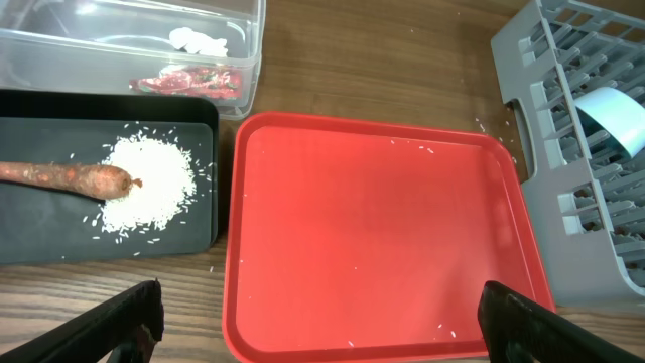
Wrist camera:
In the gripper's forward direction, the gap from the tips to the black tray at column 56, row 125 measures 0.294 m.
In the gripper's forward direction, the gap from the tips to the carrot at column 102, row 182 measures 0.224 m.
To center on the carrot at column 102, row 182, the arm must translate left.
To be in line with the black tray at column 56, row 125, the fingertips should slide 0.308 m left.
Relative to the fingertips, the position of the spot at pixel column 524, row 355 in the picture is lower.
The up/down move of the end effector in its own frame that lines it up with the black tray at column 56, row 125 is 0.033 m down.
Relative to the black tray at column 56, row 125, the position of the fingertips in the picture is lower.
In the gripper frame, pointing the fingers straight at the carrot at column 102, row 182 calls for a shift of 0.223 m left and 0.071 m down.
